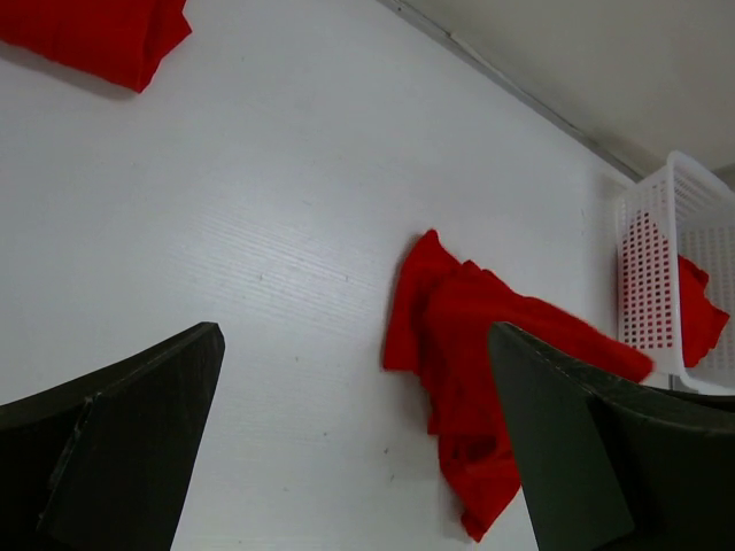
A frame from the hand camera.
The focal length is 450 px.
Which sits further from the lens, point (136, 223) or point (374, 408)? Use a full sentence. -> Out of point (374, 408) and point (136, 223), the one further from the camera is point (374, 408).
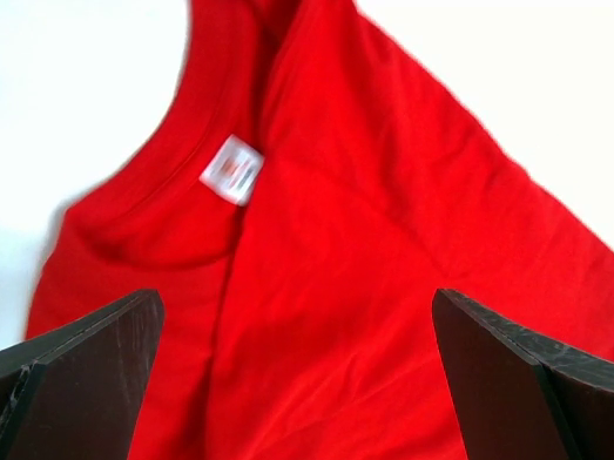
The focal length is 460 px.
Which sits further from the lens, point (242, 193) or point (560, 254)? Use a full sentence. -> Out of point (560, 254) and point (242, 193), the one further from the camera is point (560, 254).
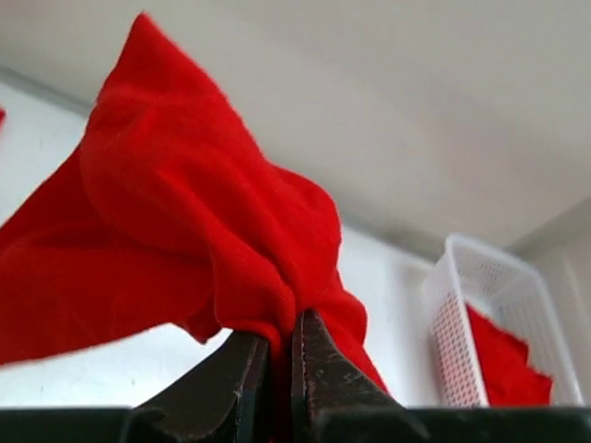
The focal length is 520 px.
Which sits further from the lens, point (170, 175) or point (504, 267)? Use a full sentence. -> Out of point (504, 267) and point (170, 175), the one further from the camera is point (504, 267).
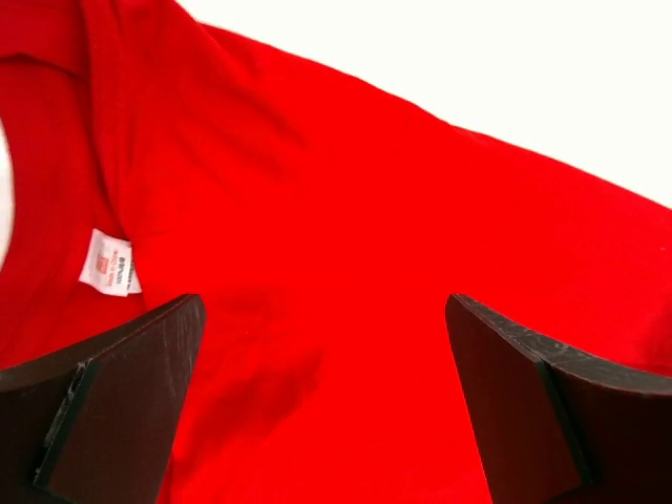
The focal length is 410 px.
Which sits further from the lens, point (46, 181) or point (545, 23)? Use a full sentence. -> Out of point (545, 23) and point (46, 181), the one further from the camera is point (545, 23).
